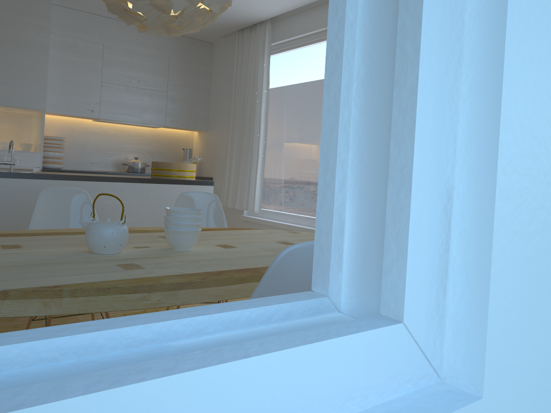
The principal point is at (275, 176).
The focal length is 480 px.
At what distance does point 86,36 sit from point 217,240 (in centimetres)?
406

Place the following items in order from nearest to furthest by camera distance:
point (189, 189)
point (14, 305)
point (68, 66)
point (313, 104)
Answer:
point (14, 305)
point (189, 189)
point (313, 104)
point (68, 66)

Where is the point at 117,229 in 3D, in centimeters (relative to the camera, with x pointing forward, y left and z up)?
(167, 55, -19)

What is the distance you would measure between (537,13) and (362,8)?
7cm

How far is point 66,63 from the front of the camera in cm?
516

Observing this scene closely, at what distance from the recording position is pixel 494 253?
0.18m

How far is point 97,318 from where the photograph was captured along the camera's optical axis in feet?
10.5

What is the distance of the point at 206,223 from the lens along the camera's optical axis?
3.08 meters

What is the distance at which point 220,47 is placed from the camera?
239 inches

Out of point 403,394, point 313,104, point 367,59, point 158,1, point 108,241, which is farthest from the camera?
point 313,104

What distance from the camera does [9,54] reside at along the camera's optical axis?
466 cm

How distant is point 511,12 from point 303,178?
465 centimetres

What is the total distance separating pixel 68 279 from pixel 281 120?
403 centimetres

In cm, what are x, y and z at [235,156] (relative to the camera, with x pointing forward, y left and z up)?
(555, 46, 23)

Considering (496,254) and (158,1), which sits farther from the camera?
(158,1)

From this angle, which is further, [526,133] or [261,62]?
[261,62]

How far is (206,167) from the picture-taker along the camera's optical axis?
6242mm

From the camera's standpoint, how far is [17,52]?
4698 millimetres

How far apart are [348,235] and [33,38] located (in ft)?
17.6

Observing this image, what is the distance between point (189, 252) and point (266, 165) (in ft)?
11.7

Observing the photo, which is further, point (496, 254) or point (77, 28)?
point (77, 28)

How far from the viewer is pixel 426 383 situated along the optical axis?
0.19 metres

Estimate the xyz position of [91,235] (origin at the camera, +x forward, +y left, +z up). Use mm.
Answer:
(1646, 637, -205)
